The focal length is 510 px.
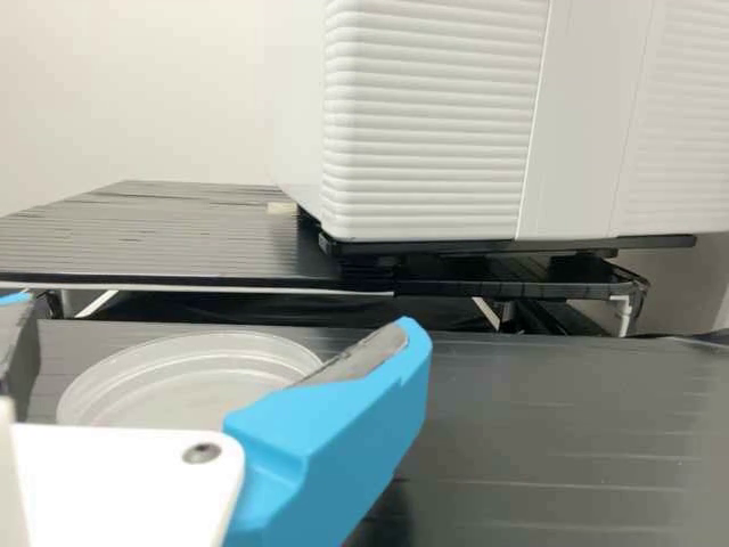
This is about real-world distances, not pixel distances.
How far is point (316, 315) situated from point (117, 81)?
2.340 ft

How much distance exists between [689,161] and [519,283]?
0.133 meters

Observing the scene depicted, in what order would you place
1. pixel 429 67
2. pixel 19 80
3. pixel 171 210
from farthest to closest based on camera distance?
pixel 19 80 → pixel 171 210 → pixel 429 67

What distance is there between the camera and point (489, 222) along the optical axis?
31.9cm

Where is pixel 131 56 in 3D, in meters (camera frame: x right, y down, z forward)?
(-0.395, -0.369, 0.879)

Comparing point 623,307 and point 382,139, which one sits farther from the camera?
point 623,307

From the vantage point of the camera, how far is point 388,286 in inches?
14.93

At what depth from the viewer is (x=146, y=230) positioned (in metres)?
0.547

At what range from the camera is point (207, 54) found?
0.885 metres

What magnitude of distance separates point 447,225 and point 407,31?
11.0cm

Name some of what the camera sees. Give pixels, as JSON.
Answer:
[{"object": "clear petri dish", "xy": [181, 382]}]

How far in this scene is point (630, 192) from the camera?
333 mm

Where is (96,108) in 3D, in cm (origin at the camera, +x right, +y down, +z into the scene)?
(-46.6, -28.7, 90.0)

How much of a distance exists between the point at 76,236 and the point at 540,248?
0.434 meters

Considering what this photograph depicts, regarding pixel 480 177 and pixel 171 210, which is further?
pixel 171 210

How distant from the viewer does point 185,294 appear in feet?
1.346

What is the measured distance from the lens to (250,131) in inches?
36.60

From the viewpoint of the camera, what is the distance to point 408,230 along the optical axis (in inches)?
12.15
